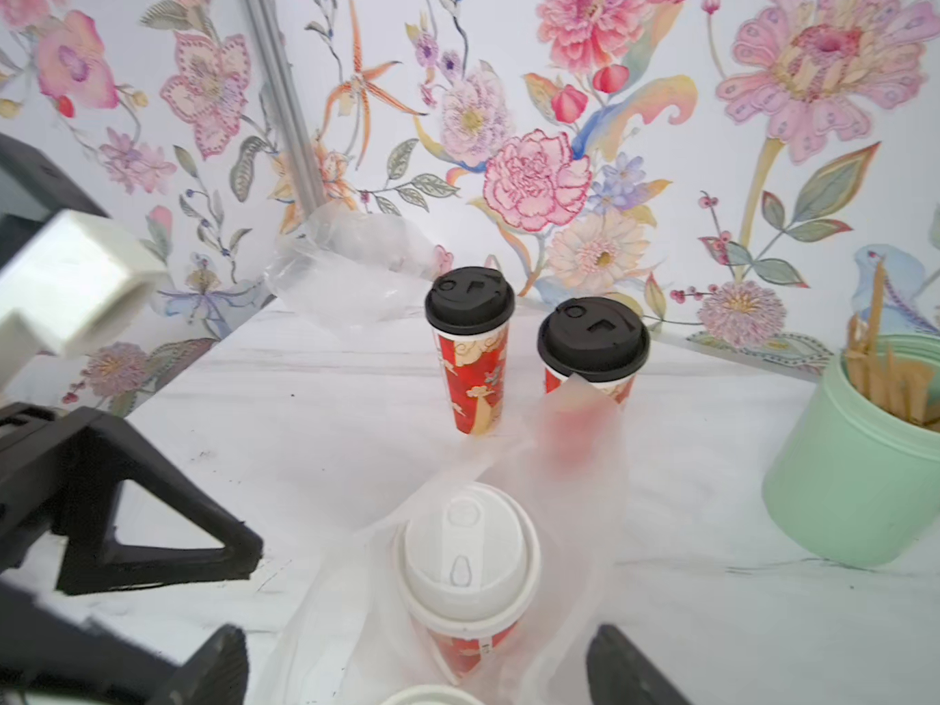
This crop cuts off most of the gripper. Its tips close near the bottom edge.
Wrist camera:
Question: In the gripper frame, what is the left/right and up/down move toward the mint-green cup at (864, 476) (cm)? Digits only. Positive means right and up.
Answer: (32.9, -11.4)

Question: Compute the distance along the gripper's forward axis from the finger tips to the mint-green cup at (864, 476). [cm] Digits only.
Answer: 21.6

